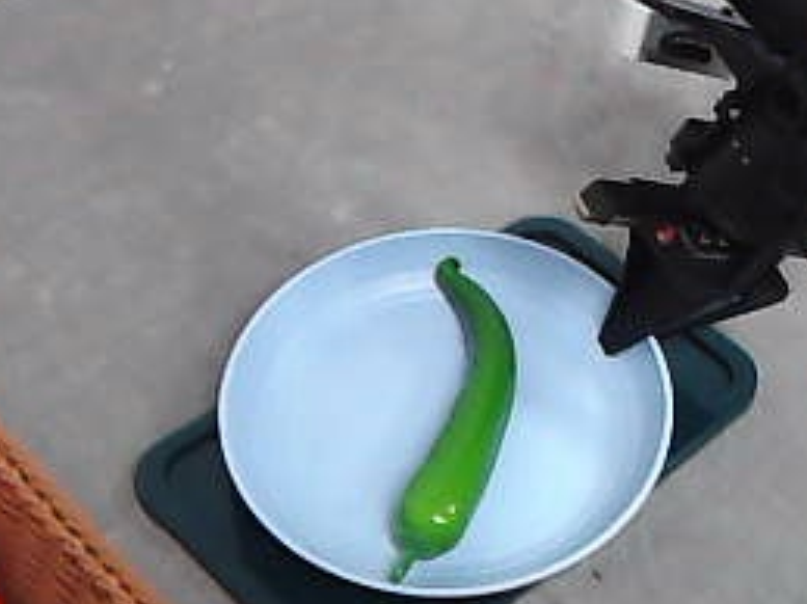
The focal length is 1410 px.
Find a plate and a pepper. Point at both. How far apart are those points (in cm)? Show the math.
Plate: pixel (341, 375), depth ≈ 67.4 cm
Pepper: pixel (447, 490), depth ≈ 61.1 cm
Gap in the image plane ≈ 7.4 cm
Depth gap = 67.4 - 61.1 = 6.3 cm
Total distance = sqrt(gap in the image plane^2 + depth gap^2) = sqrt(7.4^2 + 6.3^2) = 9.7 cm
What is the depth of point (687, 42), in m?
0.576
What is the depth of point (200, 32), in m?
0.840
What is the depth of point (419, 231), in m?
0.709
